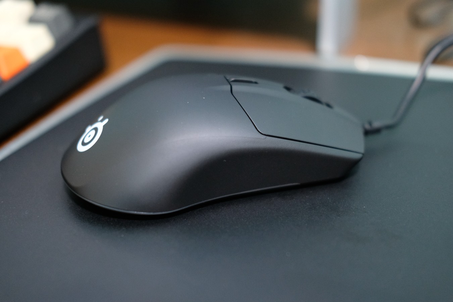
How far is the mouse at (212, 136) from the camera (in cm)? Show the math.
Opposite edges: (63, 179), (357, 120)
True size ≈ 12.0 cm
Size in the image = sqrt((357 - 63)^2 + (179 - 120)^2) = 300 px
Focal length ≈ 670 px
Distance from the camera = focal length * true size / size in the image = 670 * 12.0 / 300 = 26.8 cm
